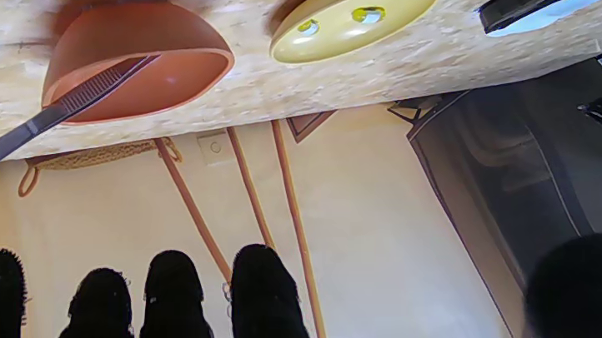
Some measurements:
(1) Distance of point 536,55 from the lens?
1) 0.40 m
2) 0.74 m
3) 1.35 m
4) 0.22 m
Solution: 2
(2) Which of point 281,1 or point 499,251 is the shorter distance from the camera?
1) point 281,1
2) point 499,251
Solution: 1
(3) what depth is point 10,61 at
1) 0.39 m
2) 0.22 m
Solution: 2
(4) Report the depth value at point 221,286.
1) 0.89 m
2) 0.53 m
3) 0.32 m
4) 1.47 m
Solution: 2
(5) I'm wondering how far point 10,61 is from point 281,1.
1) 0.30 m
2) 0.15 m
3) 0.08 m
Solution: 2
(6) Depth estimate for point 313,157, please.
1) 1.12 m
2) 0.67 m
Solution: 2
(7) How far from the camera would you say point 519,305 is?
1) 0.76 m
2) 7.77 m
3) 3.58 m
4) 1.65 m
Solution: 1
